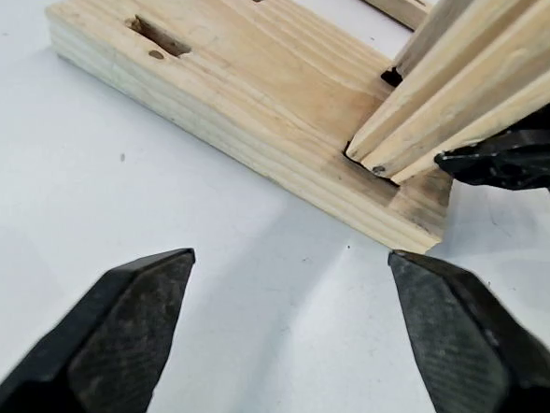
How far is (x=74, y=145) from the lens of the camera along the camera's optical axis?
153mm

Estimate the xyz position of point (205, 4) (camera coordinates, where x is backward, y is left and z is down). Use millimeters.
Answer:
(-193, 44, -128)

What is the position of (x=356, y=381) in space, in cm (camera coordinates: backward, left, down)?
(-12.9, -3.9, 8.4)

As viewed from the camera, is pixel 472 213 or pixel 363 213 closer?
pixel 363 213

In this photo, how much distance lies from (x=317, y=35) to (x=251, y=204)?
136mm

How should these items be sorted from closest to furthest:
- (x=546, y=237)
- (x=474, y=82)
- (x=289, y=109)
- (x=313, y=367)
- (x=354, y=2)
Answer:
(x=474, y=82), (x=313, y=367), (x=289, y=109), (x=546, y=237), (x=354, y=2)

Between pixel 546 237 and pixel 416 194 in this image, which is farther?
pixel 546 237

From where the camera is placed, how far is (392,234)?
158mm

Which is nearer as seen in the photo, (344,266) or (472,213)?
(344,266)

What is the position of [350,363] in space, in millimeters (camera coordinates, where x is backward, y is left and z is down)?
(-132, -37, 77)

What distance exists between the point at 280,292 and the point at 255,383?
0.137ft

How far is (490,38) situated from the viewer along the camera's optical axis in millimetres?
89

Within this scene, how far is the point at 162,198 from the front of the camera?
0.495 feet

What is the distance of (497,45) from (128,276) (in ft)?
0.402

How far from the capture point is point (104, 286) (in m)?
0.063

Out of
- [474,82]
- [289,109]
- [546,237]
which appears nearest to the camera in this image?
[474,82]

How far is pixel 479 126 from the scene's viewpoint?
109mm

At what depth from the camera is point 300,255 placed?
0.508 feet

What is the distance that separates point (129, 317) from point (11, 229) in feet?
0.354

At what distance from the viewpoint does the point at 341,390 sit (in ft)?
0.412

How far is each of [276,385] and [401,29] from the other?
1.211ft

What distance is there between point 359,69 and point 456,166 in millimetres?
116

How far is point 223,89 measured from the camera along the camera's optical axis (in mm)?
160
